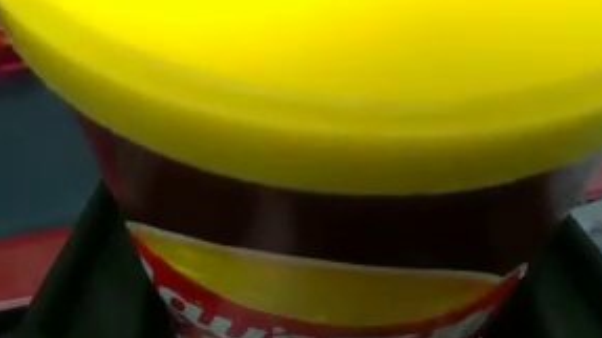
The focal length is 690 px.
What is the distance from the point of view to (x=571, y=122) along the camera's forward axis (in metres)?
0.048

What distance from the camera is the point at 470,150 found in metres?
0.047

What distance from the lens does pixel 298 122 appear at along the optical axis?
0.151 feet

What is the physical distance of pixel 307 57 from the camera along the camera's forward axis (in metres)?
0.047

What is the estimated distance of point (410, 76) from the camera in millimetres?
47

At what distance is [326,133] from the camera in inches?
1.82

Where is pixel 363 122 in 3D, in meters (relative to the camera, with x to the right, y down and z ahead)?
(0.004, -0.003, 0.046)

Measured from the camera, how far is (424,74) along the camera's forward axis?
47 mm

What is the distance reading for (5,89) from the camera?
1.576ft

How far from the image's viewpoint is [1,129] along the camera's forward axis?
1.449 feet
